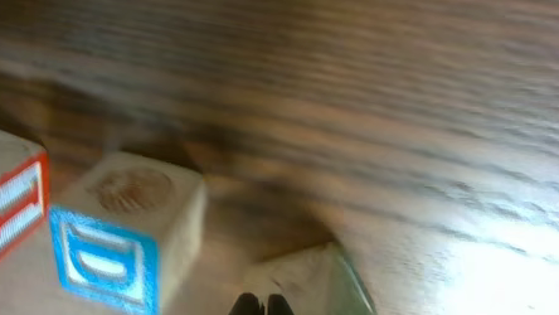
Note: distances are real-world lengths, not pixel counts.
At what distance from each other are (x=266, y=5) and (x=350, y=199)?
0.180 feet

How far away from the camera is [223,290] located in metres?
0.139

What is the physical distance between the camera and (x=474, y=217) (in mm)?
107

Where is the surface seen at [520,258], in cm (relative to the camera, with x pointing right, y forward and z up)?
(6.4, 11.0, -2.7)

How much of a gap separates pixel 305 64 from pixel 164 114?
4.2 cm

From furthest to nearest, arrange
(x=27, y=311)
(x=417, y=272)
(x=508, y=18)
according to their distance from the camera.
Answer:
(x=27, y=311) → (x=417, y=272) → (x=508, y=18)

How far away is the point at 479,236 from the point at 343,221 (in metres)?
0.035

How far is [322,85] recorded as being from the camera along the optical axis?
100 millimetres

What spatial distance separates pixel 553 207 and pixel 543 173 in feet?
0.033

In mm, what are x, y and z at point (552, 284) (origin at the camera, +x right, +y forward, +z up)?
(73, 112, -34)

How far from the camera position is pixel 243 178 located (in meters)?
0.117

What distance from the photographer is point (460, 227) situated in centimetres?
11.0

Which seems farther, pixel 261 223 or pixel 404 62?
pixel 261 223

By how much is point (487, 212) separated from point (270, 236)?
0.196 feet

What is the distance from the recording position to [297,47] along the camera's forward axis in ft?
0.319

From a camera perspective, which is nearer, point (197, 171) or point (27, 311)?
point (197, 171)

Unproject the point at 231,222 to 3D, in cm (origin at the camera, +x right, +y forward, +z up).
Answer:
(-1.5, 12.5, -2.0)

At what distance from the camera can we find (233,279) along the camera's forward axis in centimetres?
13.6

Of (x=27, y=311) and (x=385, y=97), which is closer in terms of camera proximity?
(x=385, y=97)

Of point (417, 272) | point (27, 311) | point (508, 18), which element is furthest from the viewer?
point (27, 311)

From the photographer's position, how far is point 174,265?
108 mm

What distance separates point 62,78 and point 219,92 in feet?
0.157

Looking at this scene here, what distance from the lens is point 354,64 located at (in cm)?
9.6
